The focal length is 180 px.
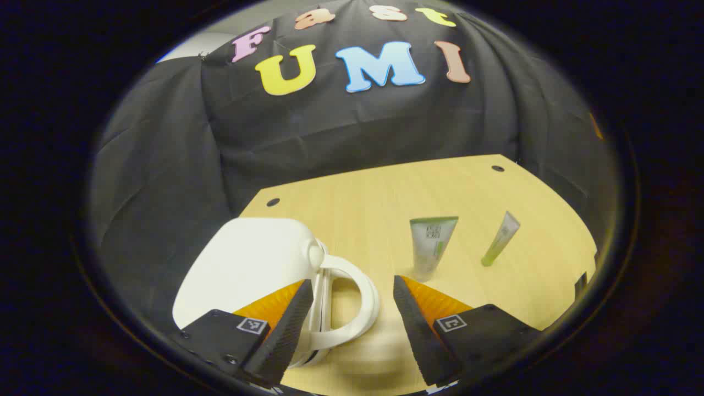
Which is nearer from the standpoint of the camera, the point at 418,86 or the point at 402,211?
the point at 402,211

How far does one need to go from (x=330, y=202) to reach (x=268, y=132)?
711 millimetres

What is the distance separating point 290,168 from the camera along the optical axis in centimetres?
100.3

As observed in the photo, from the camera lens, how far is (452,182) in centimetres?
55.8

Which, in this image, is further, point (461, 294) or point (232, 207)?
point (232, 207)

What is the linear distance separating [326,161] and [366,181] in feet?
1.294

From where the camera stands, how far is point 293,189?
0.737 meters

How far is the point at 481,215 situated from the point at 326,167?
820mm

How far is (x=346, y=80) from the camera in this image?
2.324 ft

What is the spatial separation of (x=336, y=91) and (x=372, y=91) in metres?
0.189

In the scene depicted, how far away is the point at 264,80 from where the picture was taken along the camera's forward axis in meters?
0.714

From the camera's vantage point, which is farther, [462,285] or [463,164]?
[463,164]

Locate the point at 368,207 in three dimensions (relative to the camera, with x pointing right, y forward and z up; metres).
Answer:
(0.051, 0.527, -0.020)

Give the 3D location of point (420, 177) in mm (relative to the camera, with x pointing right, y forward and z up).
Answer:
(258, 624, 102)

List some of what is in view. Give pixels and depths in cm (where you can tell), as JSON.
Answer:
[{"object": "slim pale green tube", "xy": [500, 240]}, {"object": "light wooden table", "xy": [385, 192], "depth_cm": 58.1}, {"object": "wide green-and-white tube", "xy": [432, 245]}, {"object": "small white suitcase", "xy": [247, 264]}]

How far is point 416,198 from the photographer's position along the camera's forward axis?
52.1cm

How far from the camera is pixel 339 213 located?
530 mm

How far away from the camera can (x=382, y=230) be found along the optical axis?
43.7 cm
